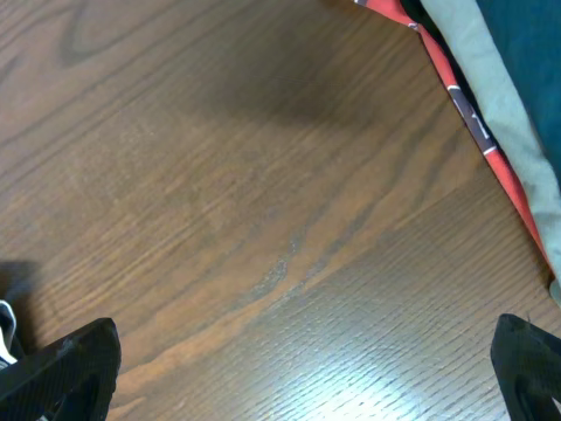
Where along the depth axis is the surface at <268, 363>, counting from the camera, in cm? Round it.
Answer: Approx. 26 cm
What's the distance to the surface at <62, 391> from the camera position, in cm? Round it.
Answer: Approx. 8 cm
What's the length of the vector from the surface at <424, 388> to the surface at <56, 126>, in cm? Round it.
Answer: Approx. 33 cm
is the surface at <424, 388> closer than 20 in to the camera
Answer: Yep
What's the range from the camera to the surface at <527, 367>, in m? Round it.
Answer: Approx. 0.08 m
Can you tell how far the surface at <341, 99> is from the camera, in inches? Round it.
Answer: Approx. 10 in
